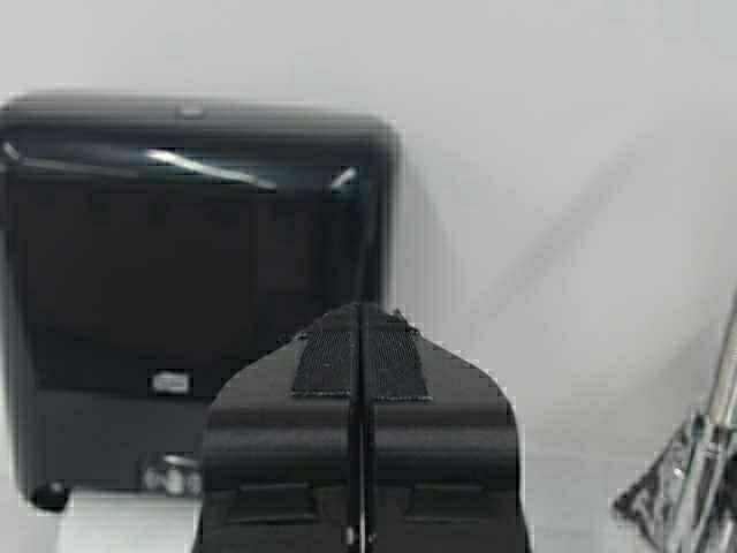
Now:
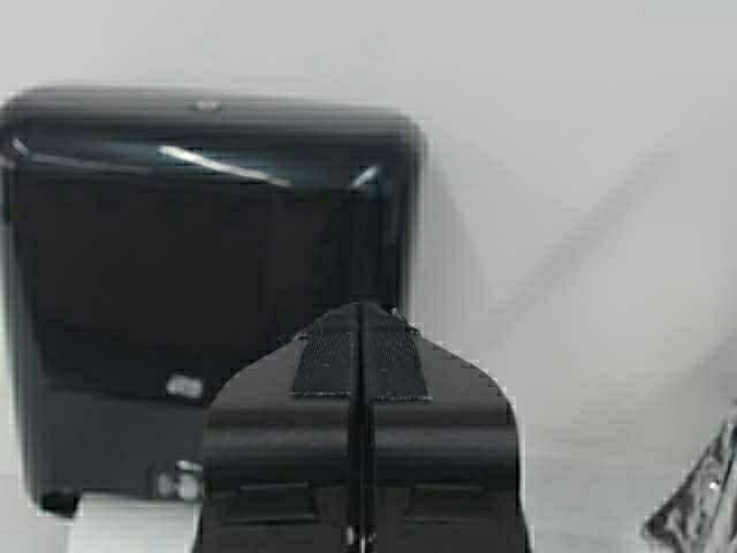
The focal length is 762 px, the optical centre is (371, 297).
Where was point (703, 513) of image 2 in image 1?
[667, 495]
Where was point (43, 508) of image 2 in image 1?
[34, 508]
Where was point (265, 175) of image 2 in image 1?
[246, 176]
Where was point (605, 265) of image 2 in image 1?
[577, 264]
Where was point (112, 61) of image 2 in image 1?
[98, 71]
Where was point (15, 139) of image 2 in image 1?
[6, 145]
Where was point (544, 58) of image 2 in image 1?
[515, 65]
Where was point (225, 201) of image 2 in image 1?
[210, 202]
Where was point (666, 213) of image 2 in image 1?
[634, 213]
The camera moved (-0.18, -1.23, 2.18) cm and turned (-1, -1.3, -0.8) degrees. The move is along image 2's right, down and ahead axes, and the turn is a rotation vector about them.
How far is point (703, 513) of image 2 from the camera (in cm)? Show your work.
Same point in image 1: (667, 495)
Lens distortion: small
Without the rotation = (667, 495) rotated by (1, 1.3, 0.8) degrees = (683, 487)
Disparity in y = 487 − 513 = -26 px
Pixels from centre = 487 − 297 = 190 px
Depth = (focal length × move down − pixels from centre × move ahead) ÷ disparity = (762 × (-1.23) − 190 × 2.18) ÷ (-26) = (-937.26 − 414.2) ÷ (-26) = -1351.46 ÷ (-26) = 52.0 cm
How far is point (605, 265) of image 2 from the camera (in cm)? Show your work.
Same point in image 1: (577, 264)
Lens distortion: small
Without the rotation = (577, 264) rotated by (1, 1.3, 0.8) degrees = (596, 253)
Disparity in y = 253 − 265 = -12 px
Pixels from centre = 253 − 297 = -44 px
Depth = (focal length × move down − pixels from centre × move ahead) ÷ disparity = (762 × (-1.23) − (-44) × 2.18) ÷ (-12) = (-937.26 − (-95.92)) ÷ (-12) = -841.34 ÷ (-12) = 70.1 cm
